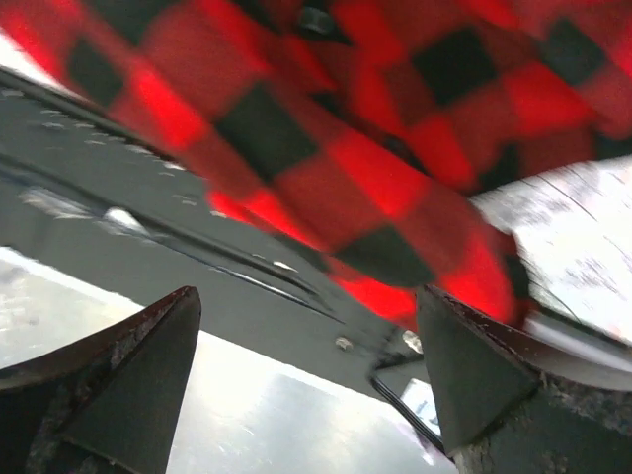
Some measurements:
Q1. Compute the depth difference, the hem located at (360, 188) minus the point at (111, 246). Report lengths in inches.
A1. -5 in.

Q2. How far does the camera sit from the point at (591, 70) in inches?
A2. 8 in.

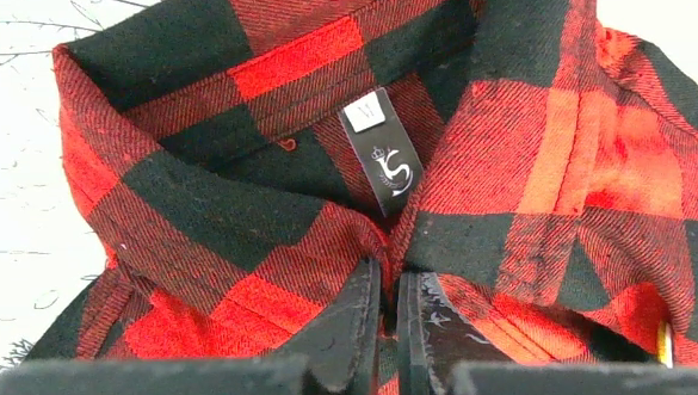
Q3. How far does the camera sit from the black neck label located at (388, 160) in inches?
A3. 6 in.

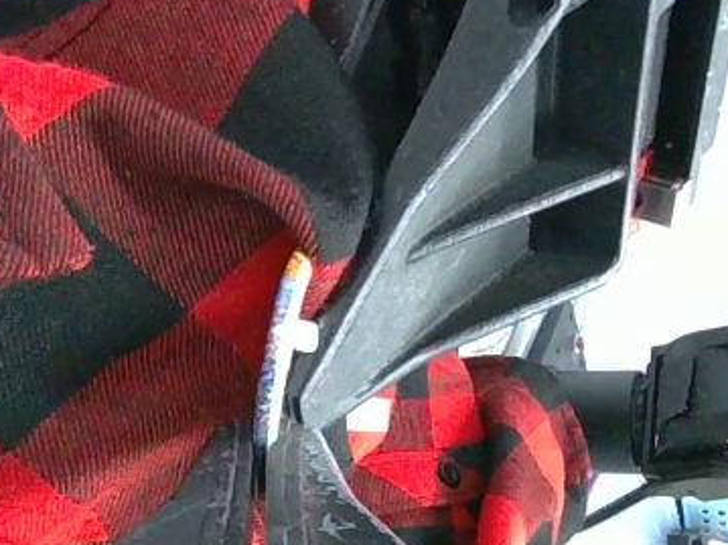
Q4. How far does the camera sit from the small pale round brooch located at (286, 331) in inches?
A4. 5 in.

